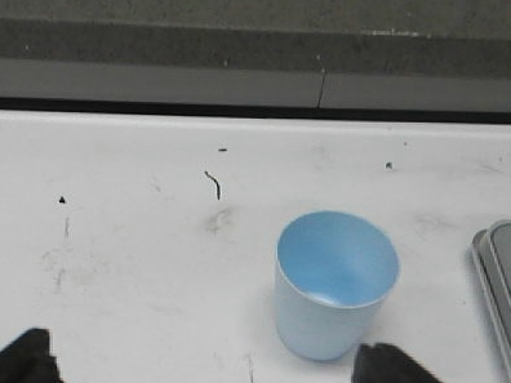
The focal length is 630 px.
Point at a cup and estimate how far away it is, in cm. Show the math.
Position in the image: (337, 263)
Opposite edges: (333, 358), (340, 211)
Apparent size = sqrt((340 - 333)^2 + (358 - 211)^2) = 147 px
True size: about 9.7 cm
Depth = focal length * true size / apparent size = 630 * 9.7 / 147 = 41.6 cm
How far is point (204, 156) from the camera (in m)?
0.552
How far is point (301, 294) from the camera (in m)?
0.368
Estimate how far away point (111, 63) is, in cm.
54.3
